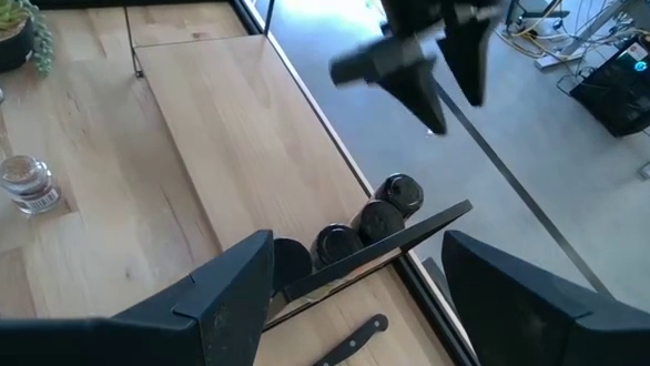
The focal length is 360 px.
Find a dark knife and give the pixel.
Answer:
(346, 343)

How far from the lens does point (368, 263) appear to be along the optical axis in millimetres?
293

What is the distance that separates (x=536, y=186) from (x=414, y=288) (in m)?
1.780

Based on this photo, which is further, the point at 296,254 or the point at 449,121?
the point at 449,121

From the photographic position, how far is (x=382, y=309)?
446 millimetres

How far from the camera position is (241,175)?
433mm

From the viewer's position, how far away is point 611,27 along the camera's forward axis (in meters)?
2.513

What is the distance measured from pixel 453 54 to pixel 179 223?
1.137 ft

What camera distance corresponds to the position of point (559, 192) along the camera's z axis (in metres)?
1.944

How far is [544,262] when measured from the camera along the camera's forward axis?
164.0 centimetres

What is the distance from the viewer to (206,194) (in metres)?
0.407

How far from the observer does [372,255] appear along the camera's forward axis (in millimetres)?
279

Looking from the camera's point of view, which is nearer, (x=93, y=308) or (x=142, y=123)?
(x=93, y=308)

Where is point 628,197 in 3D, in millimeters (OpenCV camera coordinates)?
(1806, 89, 2108)

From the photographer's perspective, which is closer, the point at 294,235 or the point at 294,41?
the point at 294,235

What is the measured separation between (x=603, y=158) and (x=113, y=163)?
273.0cm

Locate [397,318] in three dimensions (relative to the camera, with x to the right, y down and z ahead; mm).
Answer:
(91, 170, 446)

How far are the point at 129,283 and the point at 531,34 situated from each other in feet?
10.753
